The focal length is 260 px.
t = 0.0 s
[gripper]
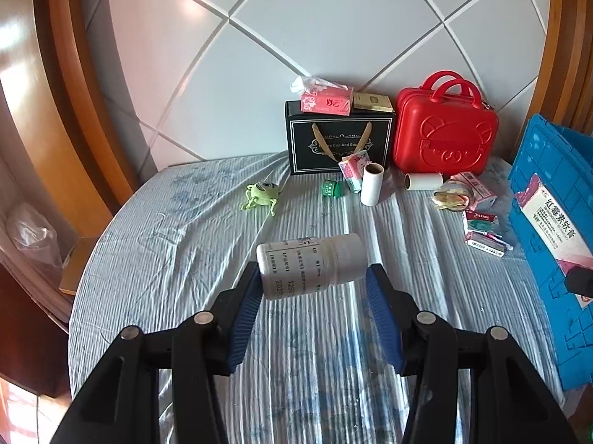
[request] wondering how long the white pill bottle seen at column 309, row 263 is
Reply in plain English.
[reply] The real-world length of the white pill bottle seen at column 309, row 263 comes to approximately 5.0 centimeters.
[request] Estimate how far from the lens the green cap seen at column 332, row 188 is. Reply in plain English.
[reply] Measured from the camera, the green cap seen at column 332, row 188 is 62.8 centimeters away.
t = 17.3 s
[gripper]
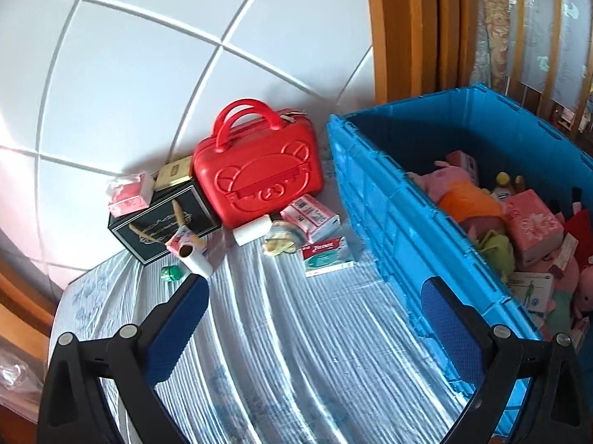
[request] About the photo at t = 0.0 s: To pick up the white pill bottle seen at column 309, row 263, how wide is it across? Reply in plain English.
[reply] In reality, the white pill bottle seen at column 309, row 263 is 2.5 centimeters wide.
